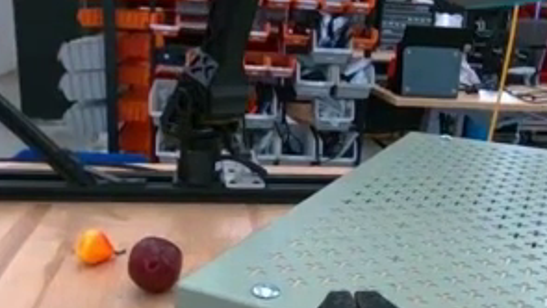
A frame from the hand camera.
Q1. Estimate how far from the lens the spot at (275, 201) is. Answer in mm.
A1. 753 mm

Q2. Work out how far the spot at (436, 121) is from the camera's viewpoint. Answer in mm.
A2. 2642 mm

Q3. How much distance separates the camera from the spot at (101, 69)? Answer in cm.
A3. 273.3 cm

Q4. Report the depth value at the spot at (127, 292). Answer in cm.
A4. 50.6 cm

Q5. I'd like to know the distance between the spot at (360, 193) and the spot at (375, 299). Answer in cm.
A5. 20.0 cm

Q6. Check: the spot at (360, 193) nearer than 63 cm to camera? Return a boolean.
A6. true

